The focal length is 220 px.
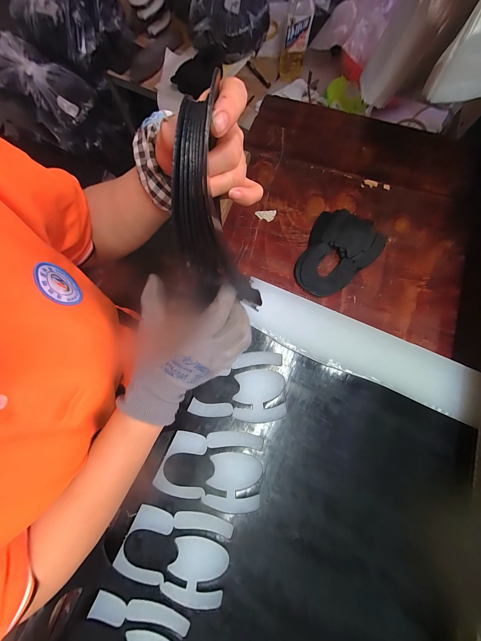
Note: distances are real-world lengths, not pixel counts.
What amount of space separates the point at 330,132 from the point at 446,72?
275mm

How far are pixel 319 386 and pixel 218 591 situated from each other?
0.322 meters

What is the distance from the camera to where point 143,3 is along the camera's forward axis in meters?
0.805

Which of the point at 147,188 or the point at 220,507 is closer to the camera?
the point at 147,188

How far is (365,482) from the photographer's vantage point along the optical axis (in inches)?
13.85

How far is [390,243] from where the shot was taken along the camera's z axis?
46.9cm

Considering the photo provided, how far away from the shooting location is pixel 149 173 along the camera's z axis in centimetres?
20.6

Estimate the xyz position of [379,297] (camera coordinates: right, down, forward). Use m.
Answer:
(0.275, -0.047, 0.446)

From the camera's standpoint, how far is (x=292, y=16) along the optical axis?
2.198 ft

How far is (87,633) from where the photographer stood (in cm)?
32.3

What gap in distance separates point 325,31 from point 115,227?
105.2 cm

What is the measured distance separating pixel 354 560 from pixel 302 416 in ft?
0.666

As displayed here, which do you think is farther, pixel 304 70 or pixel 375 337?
pixel 304 70

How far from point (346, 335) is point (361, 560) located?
32.4cm

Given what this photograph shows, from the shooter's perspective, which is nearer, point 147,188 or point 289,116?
point 147,188

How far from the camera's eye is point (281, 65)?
31.67 inches

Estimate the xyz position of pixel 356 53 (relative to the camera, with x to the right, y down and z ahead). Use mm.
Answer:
(347, -807, 652)

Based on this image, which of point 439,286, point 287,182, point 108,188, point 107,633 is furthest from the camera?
point 287,182

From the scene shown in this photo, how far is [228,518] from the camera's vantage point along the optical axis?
1.128ft

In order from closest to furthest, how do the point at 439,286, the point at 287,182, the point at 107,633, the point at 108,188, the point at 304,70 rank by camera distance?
1. the point at 108,188
2. the point at 107,633
3. the point at 439,286
4. the point at 287,182
5. the point at 304,70

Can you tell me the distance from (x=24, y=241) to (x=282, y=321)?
34.4 centimetres

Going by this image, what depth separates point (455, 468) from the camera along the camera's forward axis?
0.346 metres

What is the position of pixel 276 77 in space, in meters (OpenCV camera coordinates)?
(0.139, -0.964, 0.853)
